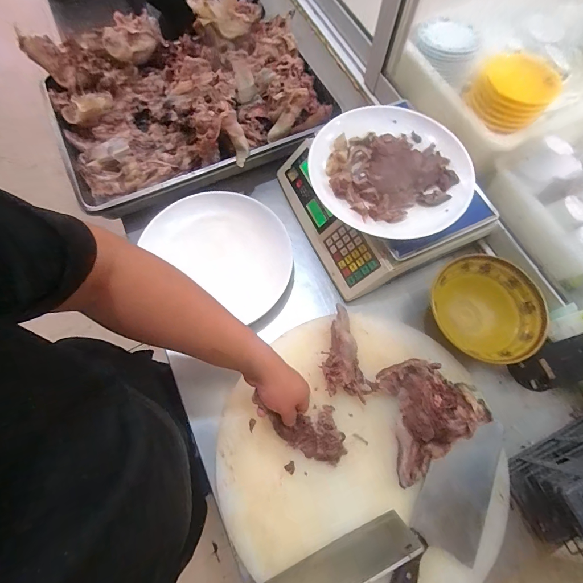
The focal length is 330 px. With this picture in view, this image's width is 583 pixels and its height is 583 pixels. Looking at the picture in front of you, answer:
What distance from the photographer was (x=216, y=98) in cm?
67.8

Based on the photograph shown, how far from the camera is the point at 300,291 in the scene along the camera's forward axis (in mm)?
650

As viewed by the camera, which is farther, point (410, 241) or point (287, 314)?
point (287, 314)

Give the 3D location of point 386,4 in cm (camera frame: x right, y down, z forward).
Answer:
(19.1, -57.6, 66.1)

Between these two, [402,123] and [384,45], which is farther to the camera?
[384,45]

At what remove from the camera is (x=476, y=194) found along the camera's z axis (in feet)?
1.924

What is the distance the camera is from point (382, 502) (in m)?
0.489

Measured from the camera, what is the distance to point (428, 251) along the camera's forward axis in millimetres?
585

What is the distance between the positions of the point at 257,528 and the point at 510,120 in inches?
34.32

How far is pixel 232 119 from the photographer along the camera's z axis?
636 millimetres

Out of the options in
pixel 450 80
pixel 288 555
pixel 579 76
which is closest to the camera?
pixel 288 555

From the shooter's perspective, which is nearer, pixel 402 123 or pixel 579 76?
pixel 402 123

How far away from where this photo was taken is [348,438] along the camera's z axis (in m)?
0.524

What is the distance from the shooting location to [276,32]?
754 mm

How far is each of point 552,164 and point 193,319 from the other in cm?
77.4

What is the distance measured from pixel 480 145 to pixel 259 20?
1.903 ft

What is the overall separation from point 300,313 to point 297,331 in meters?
0.037

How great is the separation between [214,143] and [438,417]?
24.28 inches

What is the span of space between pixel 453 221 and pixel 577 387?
332mm

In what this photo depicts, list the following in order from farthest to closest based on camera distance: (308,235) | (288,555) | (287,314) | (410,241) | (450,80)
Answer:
(450,80) → (308,235) → (287,314) → (410,241) → (288,555)

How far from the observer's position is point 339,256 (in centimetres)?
64.2

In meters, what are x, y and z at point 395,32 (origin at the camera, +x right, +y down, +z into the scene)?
(0.221, -0.550, 0.699)

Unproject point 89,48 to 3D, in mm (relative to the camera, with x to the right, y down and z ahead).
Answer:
(-413, -496, 673)
